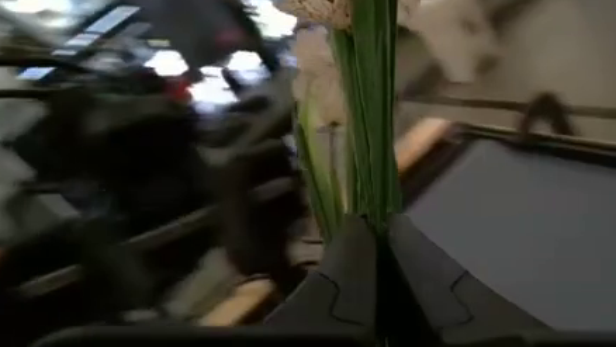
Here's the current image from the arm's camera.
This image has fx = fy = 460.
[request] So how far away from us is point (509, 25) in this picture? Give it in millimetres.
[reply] 3299 millimetres from the camera.
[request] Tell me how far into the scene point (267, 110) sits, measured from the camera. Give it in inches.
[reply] I'd say 42.6 inches.
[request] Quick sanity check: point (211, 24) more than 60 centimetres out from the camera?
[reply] Yes
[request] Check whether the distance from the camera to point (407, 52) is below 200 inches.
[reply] Yes
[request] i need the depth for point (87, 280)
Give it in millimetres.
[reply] Point (87, 280) sits about 278 millimetres away.
